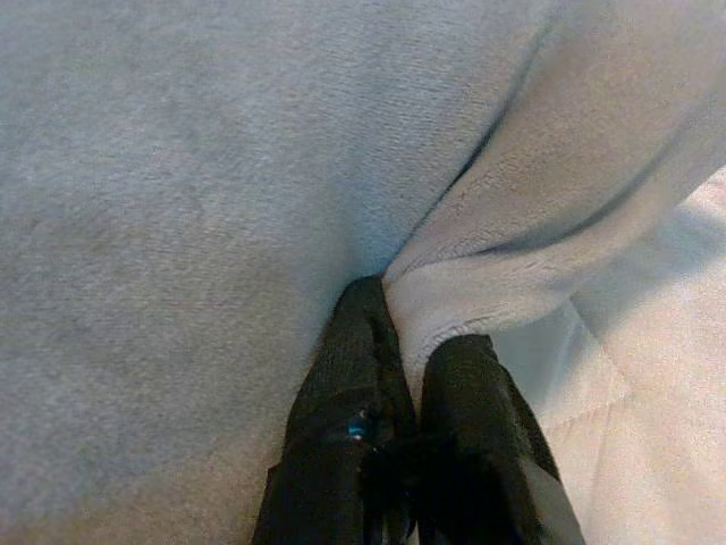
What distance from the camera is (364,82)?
77 mm

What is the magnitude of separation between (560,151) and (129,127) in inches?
2.77

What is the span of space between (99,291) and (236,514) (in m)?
0.036

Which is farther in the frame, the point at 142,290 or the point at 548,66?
the point at 548,66

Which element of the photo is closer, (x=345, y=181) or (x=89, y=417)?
(x=89, y=417)

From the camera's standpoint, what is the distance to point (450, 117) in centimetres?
8.5

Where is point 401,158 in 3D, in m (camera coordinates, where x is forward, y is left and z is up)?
(0.084, -0.007, 0.020)

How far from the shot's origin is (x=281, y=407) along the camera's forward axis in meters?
0.071

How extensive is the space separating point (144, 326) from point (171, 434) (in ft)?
0.053

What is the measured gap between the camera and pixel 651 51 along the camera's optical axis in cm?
8.3

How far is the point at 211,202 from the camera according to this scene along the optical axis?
0.066 metres

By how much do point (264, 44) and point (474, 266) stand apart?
5.2cm

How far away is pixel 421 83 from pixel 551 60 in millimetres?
27

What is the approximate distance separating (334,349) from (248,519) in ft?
0.085

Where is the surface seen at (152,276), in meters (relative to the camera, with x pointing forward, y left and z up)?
(0.063, 0.029, -0.001)

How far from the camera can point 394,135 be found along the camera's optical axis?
0.082 m

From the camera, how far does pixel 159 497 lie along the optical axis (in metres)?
0.065

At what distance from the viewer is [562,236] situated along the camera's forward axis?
8.3cm

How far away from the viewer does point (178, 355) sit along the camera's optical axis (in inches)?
2.55

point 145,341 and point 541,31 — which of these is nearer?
point 145,341

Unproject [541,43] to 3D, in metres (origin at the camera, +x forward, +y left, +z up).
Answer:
(0.086, -0.034, 0.042)
